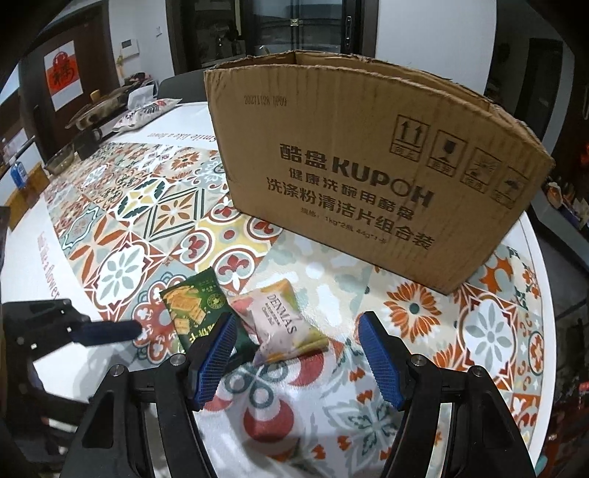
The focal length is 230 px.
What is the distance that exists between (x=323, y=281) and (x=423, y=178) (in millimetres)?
112

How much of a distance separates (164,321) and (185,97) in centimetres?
89.5

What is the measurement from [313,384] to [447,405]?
0.108 meters

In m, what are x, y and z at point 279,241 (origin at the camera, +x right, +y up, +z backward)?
(-0.017, 0.011, -0.211)

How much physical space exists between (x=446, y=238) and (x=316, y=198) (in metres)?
0.097

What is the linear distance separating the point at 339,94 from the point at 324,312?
0.147 meters

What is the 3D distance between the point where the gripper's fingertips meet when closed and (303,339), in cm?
1.9

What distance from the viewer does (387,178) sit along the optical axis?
0.396 feet

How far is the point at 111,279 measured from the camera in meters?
0.183

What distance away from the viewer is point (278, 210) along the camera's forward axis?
198mm

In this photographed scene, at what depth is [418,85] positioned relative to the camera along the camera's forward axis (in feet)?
0.235

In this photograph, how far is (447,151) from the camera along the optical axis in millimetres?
88

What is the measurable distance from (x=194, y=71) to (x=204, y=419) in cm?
102.6

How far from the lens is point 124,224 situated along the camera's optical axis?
0.765 ft

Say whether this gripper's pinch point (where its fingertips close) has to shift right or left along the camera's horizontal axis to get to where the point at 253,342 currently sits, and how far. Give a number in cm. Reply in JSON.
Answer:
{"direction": "left", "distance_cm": 3.2}

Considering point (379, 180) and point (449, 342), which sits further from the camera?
point (449, 342)

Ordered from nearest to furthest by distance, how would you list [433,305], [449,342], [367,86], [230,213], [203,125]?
[367,86], [449,342], [433,305], [230,213], [203,125]

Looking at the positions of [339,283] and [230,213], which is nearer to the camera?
[339,283]

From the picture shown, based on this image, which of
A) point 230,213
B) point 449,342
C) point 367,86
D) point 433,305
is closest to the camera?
point 367,86

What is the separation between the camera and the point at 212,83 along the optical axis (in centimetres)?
11.7

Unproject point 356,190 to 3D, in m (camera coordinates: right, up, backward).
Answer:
(0.037, 0.041, -0.140)

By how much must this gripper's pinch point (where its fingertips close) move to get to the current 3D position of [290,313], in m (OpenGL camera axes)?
(-0.006, -0.002, -0.012)

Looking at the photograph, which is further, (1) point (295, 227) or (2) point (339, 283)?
(1) point (295, 227)

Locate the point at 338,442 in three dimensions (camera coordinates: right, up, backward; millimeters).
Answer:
(27, -125, -109)

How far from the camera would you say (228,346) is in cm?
9.7

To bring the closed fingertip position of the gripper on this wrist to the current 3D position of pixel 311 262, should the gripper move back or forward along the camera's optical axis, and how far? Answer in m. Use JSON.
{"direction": "forward", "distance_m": 0.067}

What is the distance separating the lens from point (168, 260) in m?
0.198
